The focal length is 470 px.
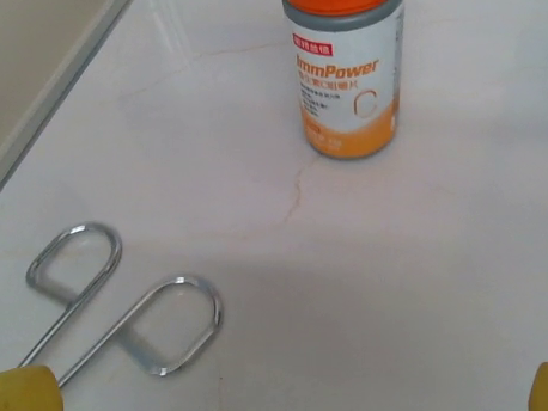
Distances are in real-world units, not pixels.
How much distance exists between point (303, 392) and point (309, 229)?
79 millimetres

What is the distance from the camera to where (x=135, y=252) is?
24.9cm

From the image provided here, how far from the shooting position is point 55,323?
0.739ft

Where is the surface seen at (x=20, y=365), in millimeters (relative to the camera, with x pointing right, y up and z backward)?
(-115, -73, -214)

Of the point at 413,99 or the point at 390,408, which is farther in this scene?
the point at 413,99

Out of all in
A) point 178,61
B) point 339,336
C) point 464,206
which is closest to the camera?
point 339,336

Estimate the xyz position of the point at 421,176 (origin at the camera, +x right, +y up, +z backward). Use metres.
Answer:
(0.077, 0.015, -0.244)

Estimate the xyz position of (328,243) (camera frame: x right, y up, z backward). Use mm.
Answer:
(27, -19, -232)

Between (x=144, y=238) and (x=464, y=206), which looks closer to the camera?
(x=464, y=206)

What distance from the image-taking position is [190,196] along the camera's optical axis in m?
0.264

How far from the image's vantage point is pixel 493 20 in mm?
304

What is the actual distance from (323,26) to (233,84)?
0.433ft

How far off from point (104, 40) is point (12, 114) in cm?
9.2

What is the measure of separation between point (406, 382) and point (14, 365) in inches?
7.03

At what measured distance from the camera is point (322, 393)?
0.191 metres

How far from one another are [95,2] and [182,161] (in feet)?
0.861

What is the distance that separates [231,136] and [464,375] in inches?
7.12

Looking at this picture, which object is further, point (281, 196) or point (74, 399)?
point (281, 196)

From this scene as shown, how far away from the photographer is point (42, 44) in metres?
0.394

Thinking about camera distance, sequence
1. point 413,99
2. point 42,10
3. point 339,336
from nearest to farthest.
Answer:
point 339,336 → point 413,99 → point 42,10

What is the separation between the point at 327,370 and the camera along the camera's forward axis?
19.6cm

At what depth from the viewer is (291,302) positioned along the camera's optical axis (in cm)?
21.7

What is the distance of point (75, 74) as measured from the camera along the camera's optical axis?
356mm
